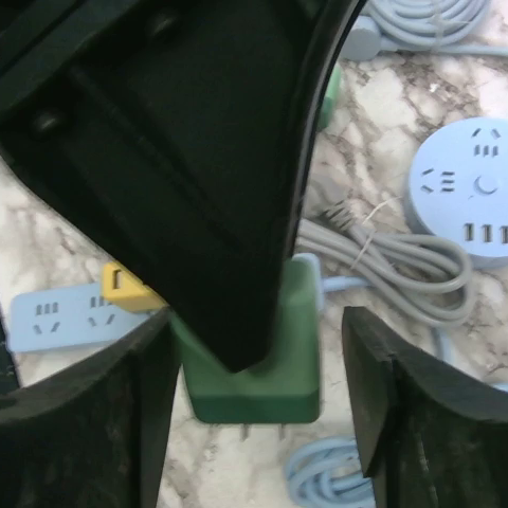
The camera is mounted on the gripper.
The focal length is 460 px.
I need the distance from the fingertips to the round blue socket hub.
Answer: 23.8 cm
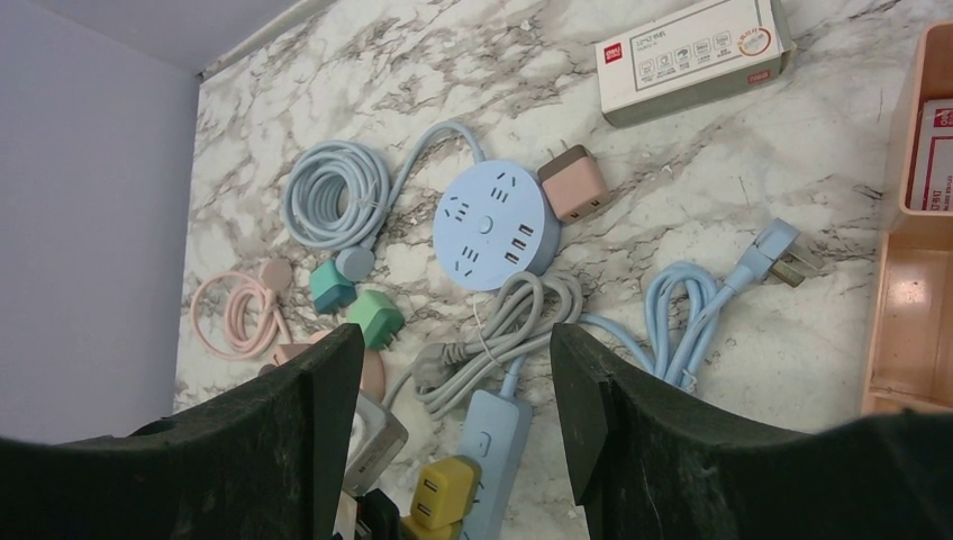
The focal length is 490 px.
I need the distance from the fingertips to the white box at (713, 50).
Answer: 27.3 cm
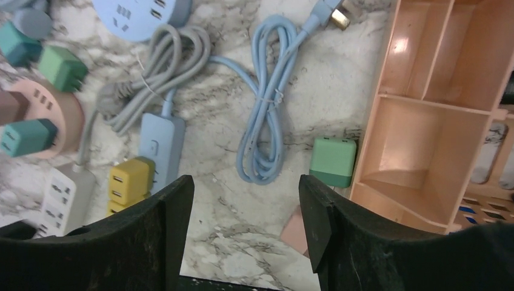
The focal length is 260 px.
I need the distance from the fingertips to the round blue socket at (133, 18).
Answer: 23.7 cm
